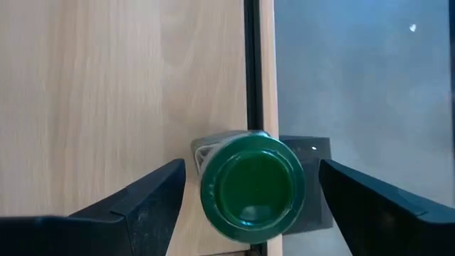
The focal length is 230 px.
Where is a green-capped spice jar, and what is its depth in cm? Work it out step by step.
Location: (250, 170)
Opposite edges: (200, 195), (303, 176)
Apparent size = sqrt((303 - 200)**2 + (195 - 176)**2) = 105 px
Physical size ~ 4.4 cm
Depth = focal length * physical size / apparent size = 230 * 4.4 / 105 = 9.6 cm
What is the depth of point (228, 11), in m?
0.197
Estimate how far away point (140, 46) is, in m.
0.184
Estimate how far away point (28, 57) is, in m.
0.170
